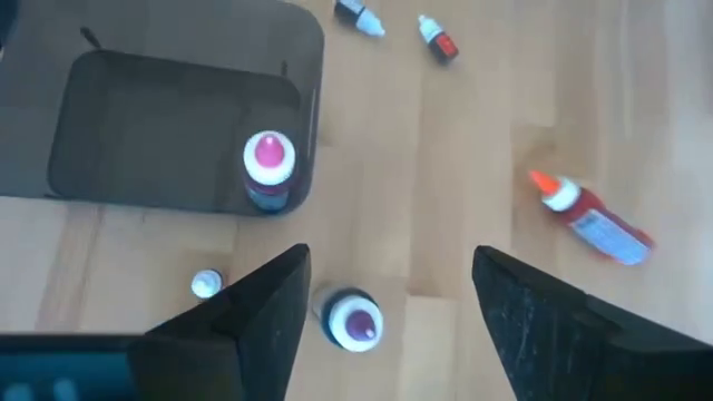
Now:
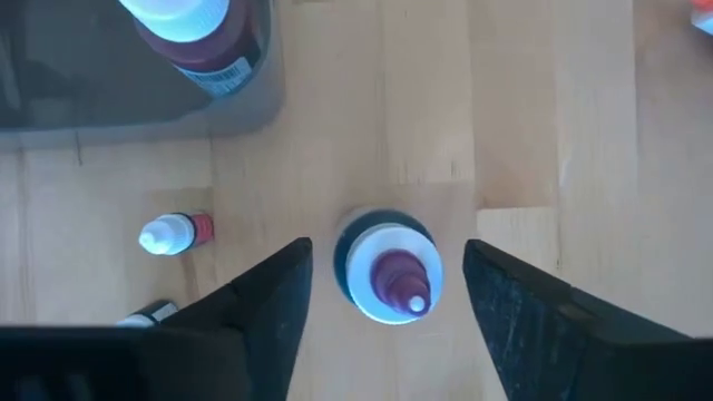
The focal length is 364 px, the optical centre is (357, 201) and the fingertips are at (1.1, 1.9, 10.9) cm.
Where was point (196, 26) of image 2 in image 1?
[275, 178]
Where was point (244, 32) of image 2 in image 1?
[296, 182]
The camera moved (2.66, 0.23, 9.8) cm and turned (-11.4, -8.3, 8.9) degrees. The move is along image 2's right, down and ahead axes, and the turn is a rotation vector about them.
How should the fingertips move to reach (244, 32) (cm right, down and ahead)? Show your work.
Same point in image 1: (296, 182)
Lens distortion: small
Without the rotation = (296, 182) rotated by (11.4, 8.3, -8.9) degrees = (340, 114)
Disparity in x = 340 - 244 = 96 px
Pixels from centre = 340 - 357 = -17 px
Depth = (focal length · move right - pixels from centre · move ahead) / disparity = (364 · 2.66 - (-17) · 9.8) / 96 = (968.24 - (-166.6)) / 96 = 1134.84 / 96 = 11.8 cm
Right of the camera = (x - centre x) · depth / focal length = (244 - 357) · 11.8 / 364 = -3.7 cm
Down from the camera = (y - centre y) · depth / focal length = (32 - 201) · 11.8 / 364 = -5.5 cm
From the fingertips = (right, down, depth) - fingertips = (-3.7, -5.5, 11.8) - (1.1, 1.9, 10.9) = (-4.8, -7.4, 0.9) cm
Between the fingers? no
